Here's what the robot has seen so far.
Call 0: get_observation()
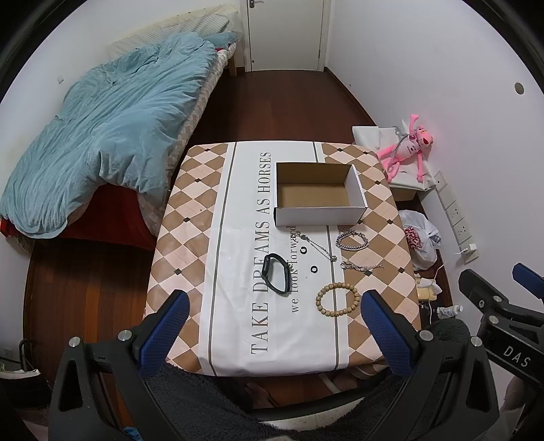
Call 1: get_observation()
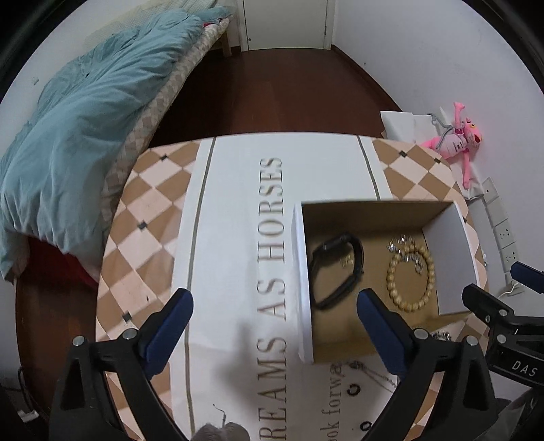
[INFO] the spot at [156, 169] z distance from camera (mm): 280
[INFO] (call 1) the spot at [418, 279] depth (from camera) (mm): 198
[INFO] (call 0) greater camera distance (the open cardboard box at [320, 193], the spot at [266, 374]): open cardboard box at [320, 193]
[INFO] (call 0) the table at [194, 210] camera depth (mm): 461
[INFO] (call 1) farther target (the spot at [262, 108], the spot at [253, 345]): spot at [262, 108]
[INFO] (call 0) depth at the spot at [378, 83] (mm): 1055
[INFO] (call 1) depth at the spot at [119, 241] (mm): 232
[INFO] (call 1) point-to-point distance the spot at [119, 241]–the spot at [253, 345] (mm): 222
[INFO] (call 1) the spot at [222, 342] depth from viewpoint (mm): 184
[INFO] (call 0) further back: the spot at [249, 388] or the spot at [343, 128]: spot at [343, 128]
